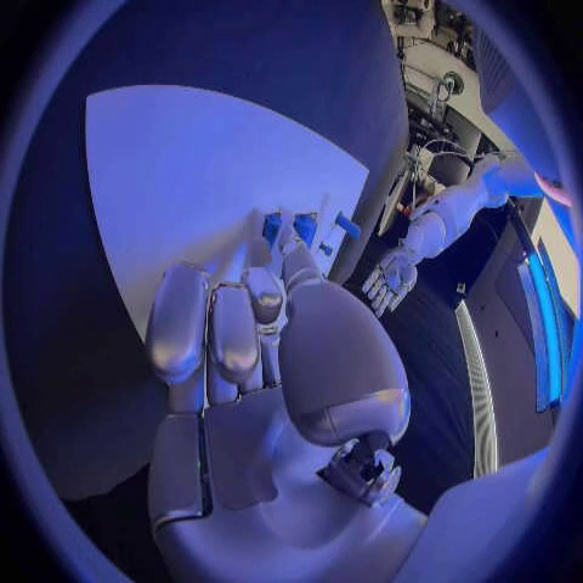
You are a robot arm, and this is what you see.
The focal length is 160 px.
depth at the point at [199, 123] (centimetres) = 7
the point at [255, 220] camera distance (centimetres) = 14
farther target (the board at pixel [184, 170], the point at [316, 148]) = point at [316, 148]
the point at [315, 191] or the point at [215, 154] farther away = point at [315, 191]
the point at [332, 194] depth (from camera) (centimetres) = 22
